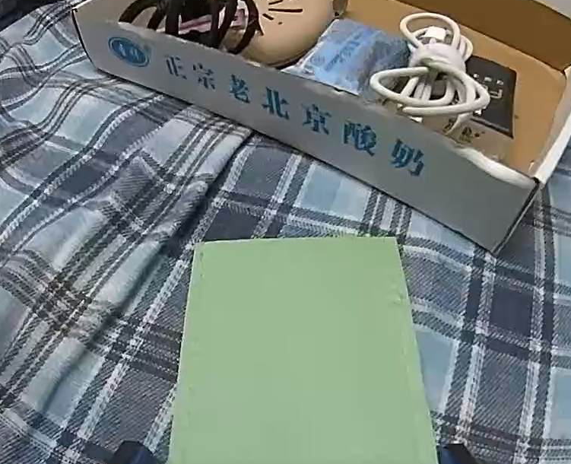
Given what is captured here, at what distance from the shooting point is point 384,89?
15.8 centimetres

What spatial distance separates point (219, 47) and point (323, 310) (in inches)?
5.62

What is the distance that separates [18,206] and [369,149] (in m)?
0.147

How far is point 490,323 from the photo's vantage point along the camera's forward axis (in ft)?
0.472

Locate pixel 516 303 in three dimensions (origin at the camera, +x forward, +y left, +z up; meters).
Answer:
(0.149, -0.081, -0.022)

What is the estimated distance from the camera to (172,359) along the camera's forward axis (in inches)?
5.33

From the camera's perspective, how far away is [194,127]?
203 mm

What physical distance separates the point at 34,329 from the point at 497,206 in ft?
0.525

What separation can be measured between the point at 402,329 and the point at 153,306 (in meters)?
0.079

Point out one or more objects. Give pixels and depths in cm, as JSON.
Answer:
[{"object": "green cloth", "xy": [299, 382], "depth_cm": 12.1}]

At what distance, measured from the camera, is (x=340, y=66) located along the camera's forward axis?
183 millimetres

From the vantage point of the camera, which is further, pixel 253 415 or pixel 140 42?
pixel 140 42

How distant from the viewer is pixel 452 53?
0.183 m

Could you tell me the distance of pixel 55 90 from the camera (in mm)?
235

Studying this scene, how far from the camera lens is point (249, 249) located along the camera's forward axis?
155 mm

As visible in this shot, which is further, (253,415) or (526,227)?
(526,227)

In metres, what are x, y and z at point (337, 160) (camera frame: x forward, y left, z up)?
(0.183, -0.020, 0.028)

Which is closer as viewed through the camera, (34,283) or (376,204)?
(34,283)
